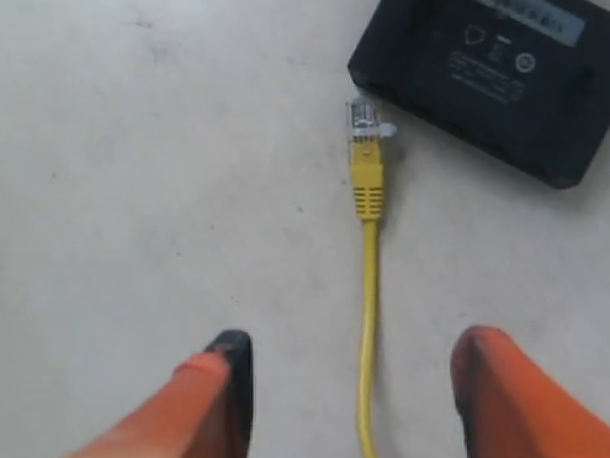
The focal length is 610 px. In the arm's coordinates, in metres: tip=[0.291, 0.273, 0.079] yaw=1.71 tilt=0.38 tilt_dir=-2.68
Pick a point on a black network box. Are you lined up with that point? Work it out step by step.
Black network box: at (503, 58)
Spot straight below the gripper: (392, 303)
Gap right in the picture ~ 0.034 m
Gap up in the picture ~ 0.080 m
Picture right, in the arm's axes = (cos(yaw), sin(yaw)) = (cos(1.71), sin(1.71)) = (-0.139, 0.990)
Picture up, in the arm's axes = (-sin(yaw), cos(yaw)) = (-0.990, -0.139)
Move = gap right * picture right + gap up * picture up = 0.034 * (-0.139, 0.990) + 0.080 * (-0.990, -0.139) = (-0.084, 0.023) m
New position = tip + move = (0.291, 0.273) + (-0.084, 0.023) = (0.207, 0.296) m
Length of the move = sqrt((-0.084)**2 + 0.023**2) = 0.087 m
Lined up (within 0.02 m)? 0.087 >= 0.02, so no
